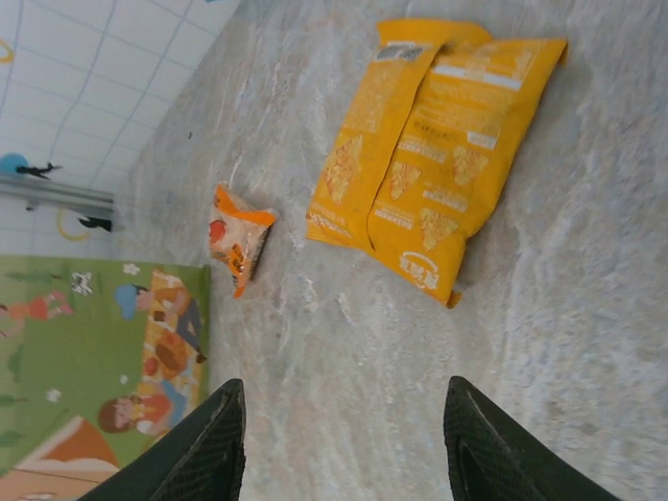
1. In a camera coordinate system whose z axis points into the scene, would the yellow-orange packet located at (x=438, y=157) sit at a lower z than the small orange packet located at (x=238, y=238)?
Yes.
2. Quick one, camera's view: which side of the yellow-orange packet located at (x=438, y=157) is closer to the gripper, right or left?
Left.
3. Which direction, left or right, would the small orange packet located at (x=238, y=238) travel in this view if relocated to the gripper's other side?
Right.
4. Tapping the small orange packet located at (x=238, y=238) on its right side as the camera sees it: will that move the small orange packet located at (x=238, y=238) away from the yellow-orange packet located at (x=438, y=157)?
Yes.
5. Would the yellow-orange packet located at (x=438, y=157) take up less of the picture if it were relocated to the small orange packet located at (x=238, y=238)'s position?
Yes.
